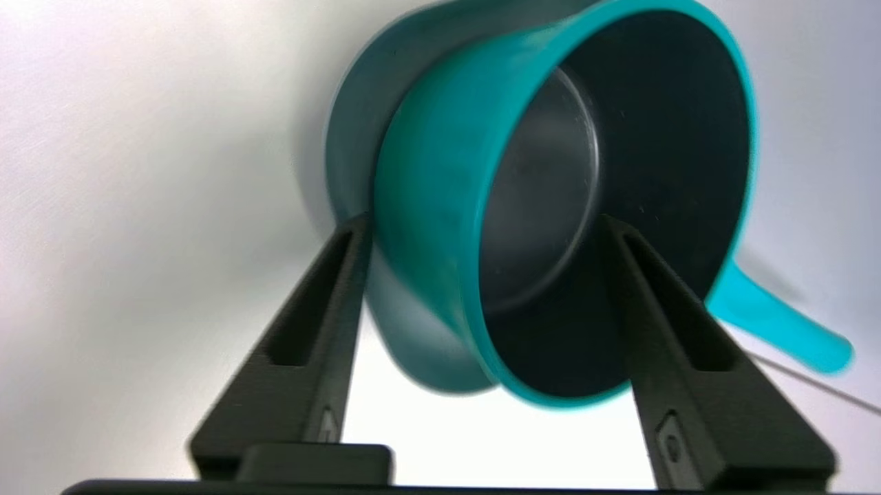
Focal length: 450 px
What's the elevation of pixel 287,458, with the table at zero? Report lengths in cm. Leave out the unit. 9.6
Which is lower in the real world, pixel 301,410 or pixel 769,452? pixel 301,410
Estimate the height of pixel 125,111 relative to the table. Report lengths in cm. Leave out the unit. 0.0
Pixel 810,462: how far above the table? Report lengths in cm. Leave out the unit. 13.3
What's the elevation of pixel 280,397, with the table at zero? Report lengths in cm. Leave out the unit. 8.2
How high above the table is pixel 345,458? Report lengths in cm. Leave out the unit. 10.0
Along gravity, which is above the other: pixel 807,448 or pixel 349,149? pixel 807,448
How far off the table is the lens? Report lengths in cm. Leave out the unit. 14.9
